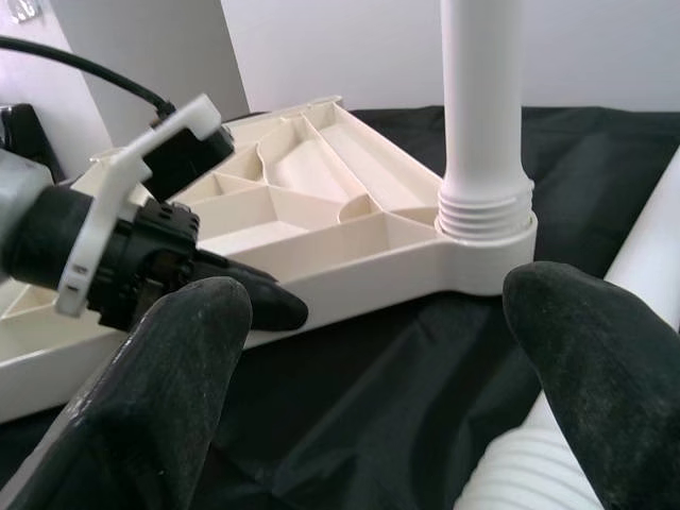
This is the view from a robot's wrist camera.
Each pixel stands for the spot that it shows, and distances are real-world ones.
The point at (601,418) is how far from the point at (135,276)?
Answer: 7.3 inches or so.
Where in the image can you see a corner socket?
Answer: (485,230)
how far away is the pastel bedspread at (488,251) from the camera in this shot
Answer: I'd need a view that shows the pastel bedspread, and this one doesn't.
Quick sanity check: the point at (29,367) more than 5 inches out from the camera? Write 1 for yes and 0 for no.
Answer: 1
